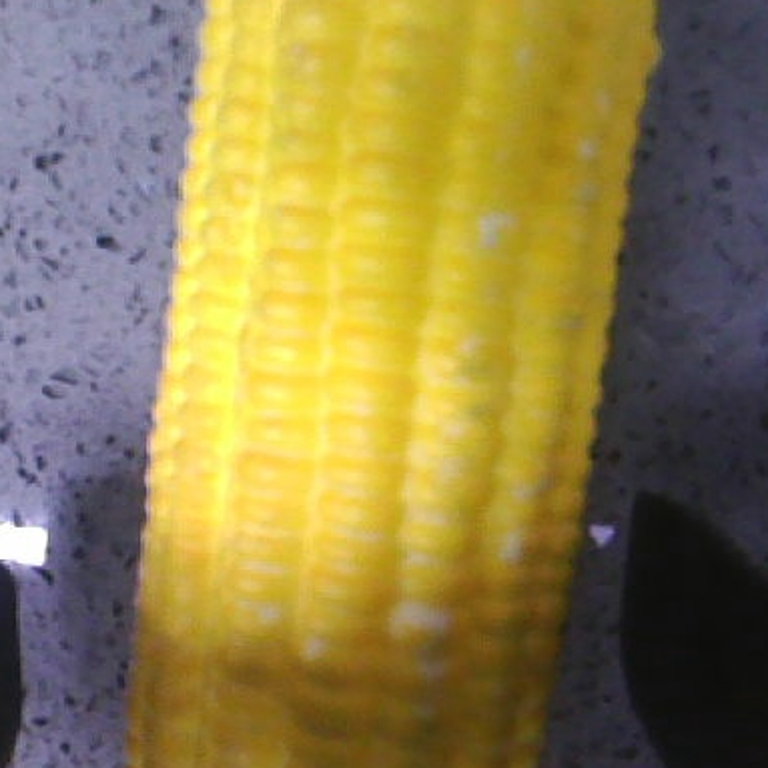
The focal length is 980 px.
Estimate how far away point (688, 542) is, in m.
0.106
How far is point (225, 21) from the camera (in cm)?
10.4
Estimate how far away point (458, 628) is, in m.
0.094
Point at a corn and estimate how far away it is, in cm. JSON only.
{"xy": [432, 49], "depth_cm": 9.2}
